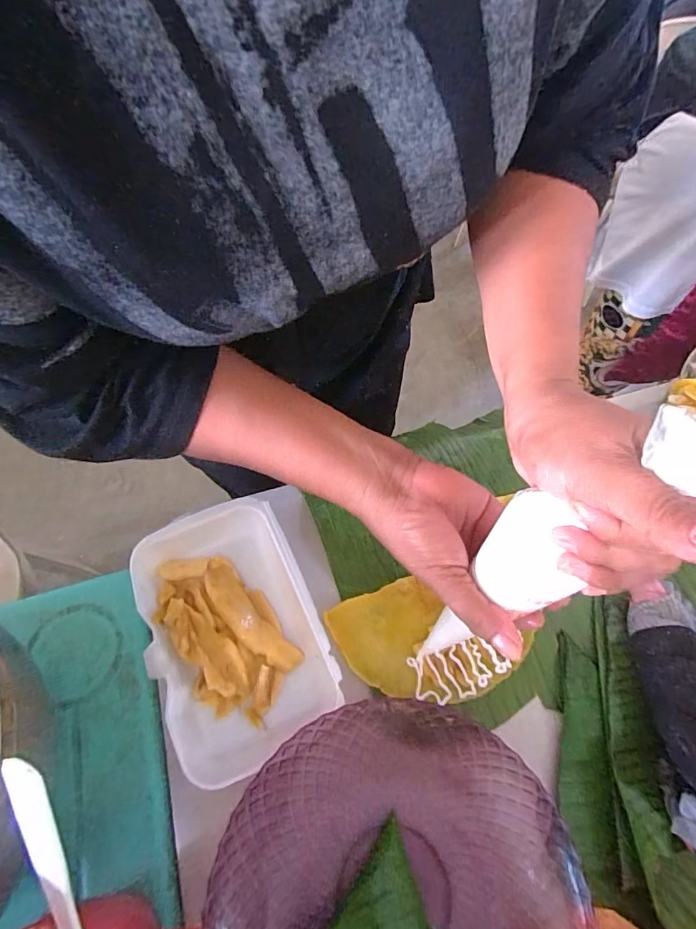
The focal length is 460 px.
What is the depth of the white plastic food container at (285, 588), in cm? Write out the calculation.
Opposite edges: (161, 528), (258, 770)
True size: about 19.1 cm
Size in the image = sqrt((258 - 161)^2 + (770 - 528)^2) = 261 px
Distance = focal length * true size / size in the image = 460 * 19.1 / 261 = 33.7 cm
